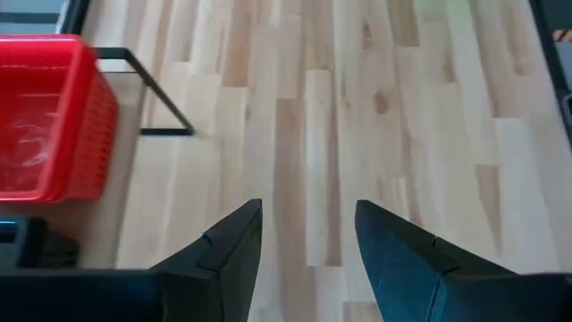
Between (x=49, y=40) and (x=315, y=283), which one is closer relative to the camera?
(x=49, y=40)

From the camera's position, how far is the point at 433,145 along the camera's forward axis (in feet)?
1.325

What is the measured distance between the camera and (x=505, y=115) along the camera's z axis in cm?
41.6

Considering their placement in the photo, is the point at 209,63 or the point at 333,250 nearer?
the point at 333,250

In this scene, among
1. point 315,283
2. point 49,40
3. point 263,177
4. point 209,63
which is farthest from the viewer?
point 209,63

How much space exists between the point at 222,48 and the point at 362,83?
0.746 ft

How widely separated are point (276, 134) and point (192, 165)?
4.91 inches

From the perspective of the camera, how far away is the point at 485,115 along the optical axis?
1.366ft

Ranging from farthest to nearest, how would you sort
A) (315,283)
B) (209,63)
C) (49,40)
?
1. (209,63)
2. (315,283)
3. (49,40)

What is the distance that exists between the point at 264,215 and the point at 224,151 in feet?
0.349

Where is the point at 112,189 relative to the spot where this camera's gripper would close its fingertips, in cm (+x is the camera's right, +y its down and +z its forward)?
(-15.6, 0.2, 12.9)

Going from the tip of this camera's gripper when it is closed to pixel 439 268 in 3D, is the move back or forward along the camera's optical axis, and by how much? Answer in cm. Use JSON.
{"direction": "back", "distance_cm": 5.0}

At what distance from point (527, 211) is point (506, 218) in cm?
3.1

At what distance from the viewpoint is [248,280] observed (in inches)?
3.32

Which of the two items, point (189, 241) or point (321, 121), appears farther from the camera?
point (321, 121)

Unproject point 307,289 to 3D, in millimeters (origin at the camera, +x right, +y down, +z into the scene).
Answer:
(24, 153, 351)

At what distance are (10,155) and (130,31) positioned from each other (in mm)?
314

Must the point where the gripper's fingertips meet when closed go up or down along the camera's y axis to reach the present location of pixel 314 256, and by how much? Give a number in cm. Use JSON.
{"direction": "down", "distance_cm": 9.7}

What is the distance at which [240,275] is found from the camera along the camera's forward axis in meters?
0.074

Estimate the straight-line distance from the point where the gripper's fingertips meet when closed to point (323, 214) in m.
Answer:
0.275

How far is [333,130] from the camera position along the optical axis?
414mm

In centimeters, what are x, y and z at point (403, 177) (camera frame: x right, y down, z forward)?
(15.6, 1.9, 39.1)

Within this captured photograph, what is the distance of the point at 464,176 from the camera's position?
1.278 ft

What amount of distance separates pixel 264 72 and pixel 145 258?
31.0cm

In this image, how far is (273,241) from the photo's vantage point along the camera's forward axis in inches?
14.53

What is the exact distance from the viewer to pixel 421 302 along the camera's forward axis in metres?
0.066

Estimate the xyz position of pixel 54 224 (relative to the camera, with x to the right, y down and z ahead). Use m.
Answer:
(-0.186, 0.048, 0.228)
